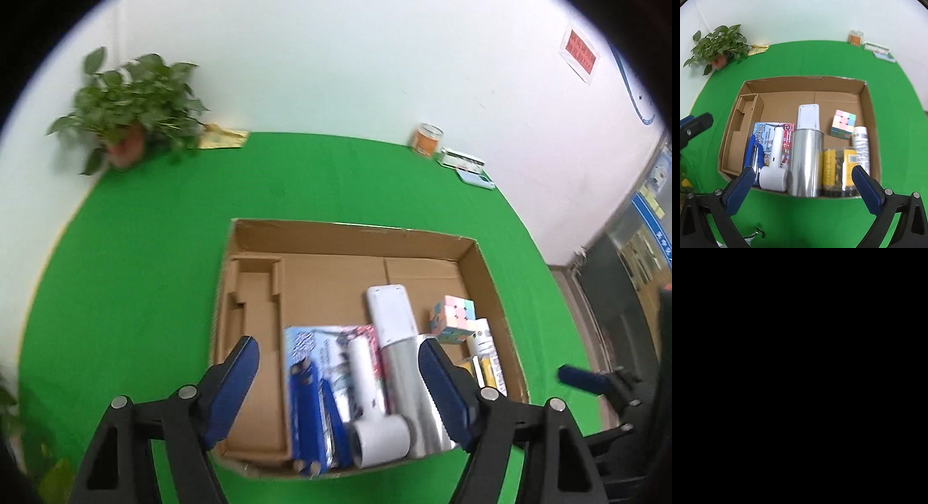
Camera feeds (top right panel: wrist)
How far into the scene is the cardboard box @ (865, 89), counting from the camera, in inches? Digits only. 15.3
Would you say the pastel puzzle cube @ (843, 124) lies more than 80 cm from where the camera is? No
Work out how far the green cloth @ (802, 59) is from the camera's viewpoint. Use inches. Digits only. 22.6
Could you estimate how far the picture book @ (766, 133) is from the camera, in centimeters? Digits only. 36.9
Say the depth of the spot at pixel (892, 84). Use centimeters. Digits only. 44.7
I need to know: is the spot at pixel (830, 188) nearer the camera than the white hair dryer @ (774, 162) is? Yes
